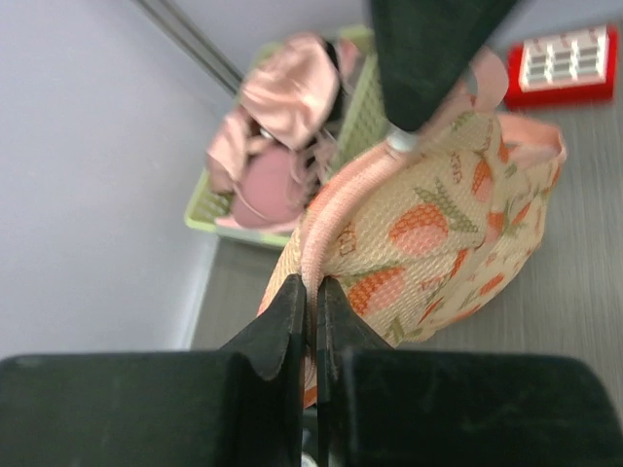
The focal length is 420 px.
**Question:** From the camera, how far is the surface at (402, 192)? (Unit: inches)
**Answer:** 5.8 in

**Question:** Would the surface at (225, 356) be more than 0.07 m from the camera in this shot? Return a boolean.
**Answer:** false

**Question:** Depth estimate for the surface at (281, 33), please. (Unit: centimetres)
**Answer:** 59.8 cm

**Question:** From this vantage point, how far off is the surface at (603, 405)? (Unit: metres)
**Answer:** 0.032 m

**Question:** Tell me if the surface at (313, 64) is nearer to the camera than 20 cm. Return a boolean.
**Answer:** false

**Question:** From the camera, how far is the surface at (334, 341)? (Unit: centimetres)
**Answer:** 8.6 cm

